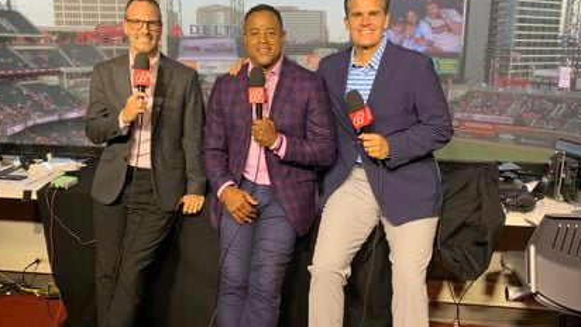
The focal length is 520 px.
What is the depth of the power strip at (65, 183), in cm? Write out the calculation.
Endpoints: (53, 180), (76, 183)
Physical span ≈ 12.0 cm
Apparent span = √((76 − 53)² + (183 − 180)²) = 23 px
Distance = focal length × physical span ÷ apparent span = 520 × 12.0 ÷ 23 = 271.3 cm
